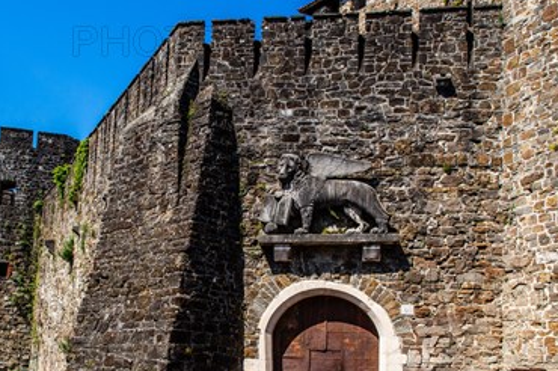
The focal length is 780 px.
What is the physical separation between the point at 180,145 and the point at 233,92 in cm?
146

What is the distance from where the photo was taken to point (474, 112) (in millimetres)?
13689

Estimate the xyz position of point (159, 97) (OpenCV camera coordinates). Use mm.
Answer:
(-2331, -1716, 15073)

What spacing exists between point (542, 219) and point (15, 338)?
17596 mm

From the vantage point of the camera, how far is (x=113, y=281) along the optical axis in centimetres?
1330

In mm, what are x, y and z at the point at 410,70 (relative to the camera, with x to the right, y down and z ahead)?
(2311, -2029, 13997)

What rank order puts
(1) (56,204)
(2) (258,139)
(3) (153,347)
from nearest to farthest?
1. (3) (153,347)
2. (2) (258,139)
3. (1) (56,204)

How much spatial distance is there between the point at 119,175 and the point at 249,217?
292 cm

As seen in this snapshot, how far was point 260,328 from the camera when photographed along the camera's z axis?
1294 cm

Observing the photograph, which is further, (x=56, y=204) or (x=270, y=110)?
(x=56, y=204)

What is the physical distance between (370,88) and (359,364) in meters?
4.78

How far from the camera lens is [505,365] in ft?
41.3

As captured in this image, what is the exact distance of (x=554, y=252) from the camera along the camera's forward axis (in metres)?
12.1

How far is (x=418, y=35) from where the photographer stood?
46.5 feet

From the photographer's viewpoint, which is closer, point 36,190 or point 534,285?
point 534,285

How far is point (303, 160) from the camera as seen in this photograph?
44.5 ft

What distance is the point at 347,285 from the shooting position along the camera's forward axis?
42.6 ft

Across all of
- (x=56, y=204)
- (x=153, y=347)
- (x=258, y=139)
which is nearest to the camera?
(x=153, y=347)

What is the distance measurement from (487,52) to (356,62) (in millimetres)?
2243

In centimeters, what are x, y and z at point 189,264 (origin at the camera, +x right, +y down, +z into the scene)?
(-141, 124, 1217)

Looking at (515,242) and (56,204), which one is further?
(56,204)

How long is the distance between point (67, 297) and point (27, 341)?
16.4ft

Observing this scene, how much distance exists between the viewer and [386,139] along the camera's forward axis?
13677 mm
